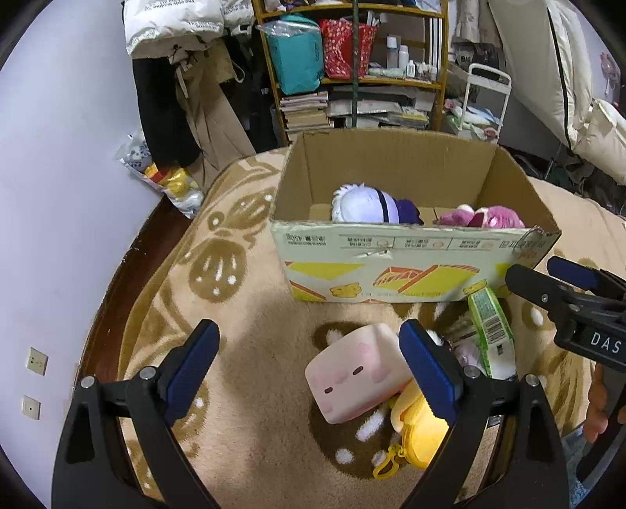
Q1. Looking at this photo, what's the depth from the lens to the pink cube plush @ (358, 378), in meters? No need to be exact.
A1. 0.14 meters.

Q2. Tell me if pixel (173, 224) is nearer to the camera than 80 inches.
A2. Yes.

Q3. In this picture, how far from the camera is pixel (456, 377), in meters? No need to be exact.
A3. 0.06 meters.

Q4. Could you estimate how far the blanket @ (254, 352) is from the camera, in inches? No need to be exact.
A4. 9 inches.

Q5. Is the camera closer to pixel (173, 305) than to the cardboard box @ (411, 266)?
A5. No.

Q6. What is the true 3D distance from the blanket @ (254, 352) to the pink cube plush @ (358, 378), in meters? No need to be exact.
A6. 0.12 meters.

